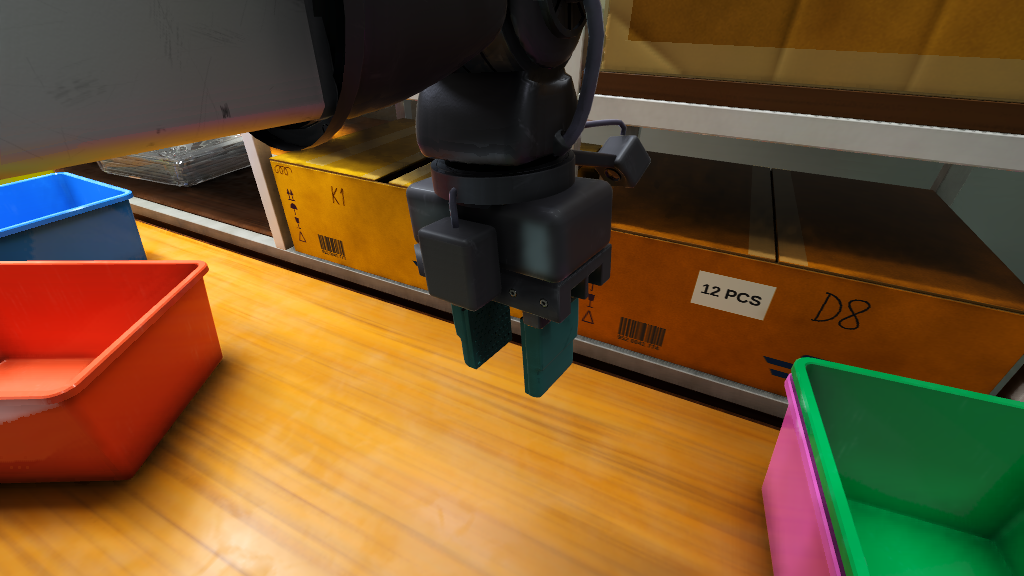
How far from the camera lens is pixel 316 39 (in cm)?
9.8

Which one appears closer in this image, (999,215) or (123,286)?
(123,286)

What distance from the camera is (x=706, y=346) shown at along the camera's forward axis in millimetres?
504

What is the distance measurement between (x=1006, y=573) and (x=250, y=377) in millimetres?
753

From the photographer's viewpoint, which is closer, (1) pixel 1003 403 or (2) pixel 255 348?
(1) pixel 1003 403

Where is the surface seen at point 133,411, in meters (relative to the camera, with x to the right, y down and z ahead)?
(-0.361, 0.118, 0.416)

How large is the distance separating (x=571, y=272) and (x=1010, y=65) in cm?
35.8

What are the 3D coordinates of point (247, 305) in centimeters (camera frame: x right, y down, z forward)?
(-40.4, 2.7, 66.6)

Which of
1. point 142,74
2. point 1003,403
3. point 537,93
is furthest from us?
point 1003,403

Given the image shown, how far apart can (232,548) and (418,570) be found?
162 mm

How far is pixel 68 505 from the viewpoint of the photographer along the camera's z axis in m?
0.40

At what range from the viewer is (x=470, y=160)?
184 mm

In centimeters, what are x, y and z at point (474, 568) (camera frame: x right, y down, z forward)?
(-3.1, 23.2, 36.2)

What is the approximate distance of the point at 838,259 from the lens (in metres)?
0.43

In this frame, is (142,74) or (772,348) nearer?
(142,74)

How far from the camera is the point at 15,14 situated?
6.3cm

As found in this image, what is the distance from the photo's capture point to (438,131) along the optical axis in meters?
0.19

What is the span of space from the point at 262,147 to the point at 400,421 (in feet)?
1.61

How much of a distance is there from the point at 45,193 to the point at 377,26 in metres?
1.00

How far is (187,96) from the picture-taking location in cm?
8.2

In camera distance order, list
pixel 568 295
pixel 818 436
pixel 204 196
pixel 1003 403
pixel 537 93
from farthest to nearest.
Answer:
pixel 204 196 → pixel 1003 403 → pixel 818 436 → pixel 568 295 → pixel 537 93

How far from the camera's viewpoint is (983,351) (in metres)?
0.39

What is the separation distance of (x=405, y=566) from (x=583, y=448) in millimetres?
202
